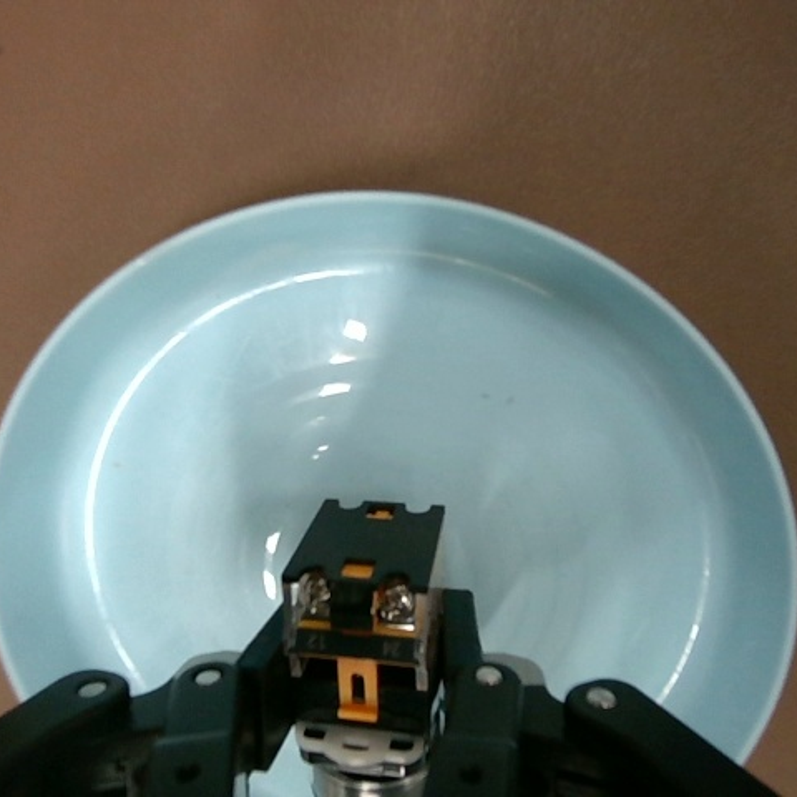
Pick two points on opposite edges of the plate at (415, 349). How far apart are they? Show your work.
Real size: about 17.3 cm
Opposite edges: (2, 426), (788, 495)
Size in pixels = sqrt((788 - 2)^2 + (495 - 426)^2) = 789 px
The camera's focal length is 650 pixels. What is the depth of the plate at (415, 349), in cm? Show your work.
Depth = focal length * real size / size in pixels = 650 * 17.3 / 789 = 14.3 cm
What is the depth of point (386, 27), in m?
0.133
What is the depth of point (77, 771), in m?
0.098
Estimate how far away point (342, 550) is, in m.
0.130
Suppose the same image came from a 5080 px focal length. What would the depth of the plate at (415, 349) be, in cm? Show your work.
Depth = focal length * real size / size in pixels = 5080 * 17.3 / 789 = 111.4 cm
